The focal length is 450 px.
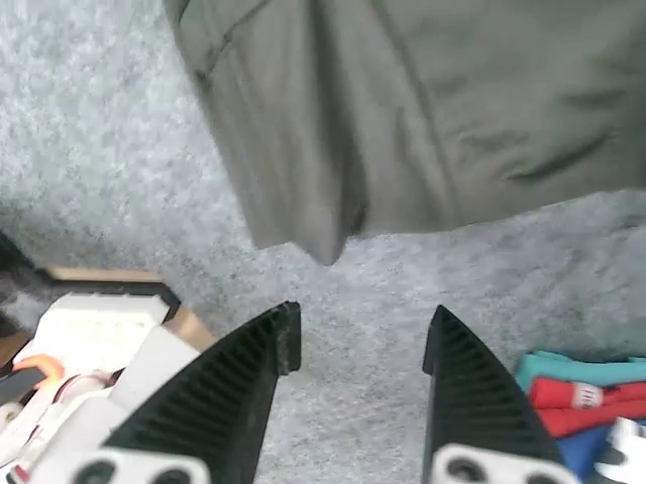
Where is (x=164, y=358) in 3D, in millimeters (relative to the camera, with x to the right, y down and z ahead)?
(-81, 55, 218)

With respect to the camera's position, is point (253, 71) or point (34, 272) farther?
point (34, 272)

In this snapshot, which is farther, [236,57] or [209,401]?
[236,57]

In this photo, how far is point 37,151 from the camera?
198 millimetres

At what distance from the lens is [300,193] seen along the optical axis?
0.18 meters

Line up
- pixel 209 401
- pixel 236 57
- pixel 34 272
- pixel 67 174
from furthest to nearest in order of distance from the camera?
1. pixel 34 272
2. pixel 67 174
3. pixel 236 57
4. pixel 209 401

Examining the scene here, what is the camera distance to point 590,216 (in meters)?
0.20

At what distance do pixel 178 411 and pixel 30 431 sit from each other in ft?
0.60

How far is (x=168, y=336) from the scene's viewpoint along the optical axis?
22.3 cm

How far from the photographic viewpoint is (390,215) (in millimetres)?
202

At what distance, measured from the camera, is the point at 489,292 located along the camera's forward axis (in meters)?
0.22

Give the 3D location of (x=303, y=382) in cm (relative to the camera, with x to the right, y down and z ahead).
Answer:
(-1.7, 7.8, 25.4)

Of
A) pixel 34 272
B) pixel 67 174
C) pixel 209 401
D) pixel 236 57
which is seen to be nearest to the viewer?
pixel 209 401

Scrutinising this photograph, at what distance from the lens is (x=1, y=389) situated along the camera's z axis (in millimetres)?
228

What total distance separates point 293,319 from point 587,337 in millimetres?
171

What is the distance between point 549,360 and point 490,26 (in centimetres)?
15.7

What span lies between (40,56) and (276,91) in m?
0.09

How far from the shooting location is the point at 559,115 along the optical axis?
0.577 ft

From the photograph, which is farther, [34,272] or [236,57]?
[34,272]

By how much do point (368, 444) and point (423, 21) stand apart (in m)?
0.23

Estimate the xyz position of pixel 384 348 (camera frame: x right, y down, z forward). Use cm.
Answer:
(2.7, 5.6, 23.9)

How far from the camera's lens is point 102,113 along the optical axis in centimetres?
18.8

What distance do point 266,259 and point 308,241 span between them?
1.48 inches
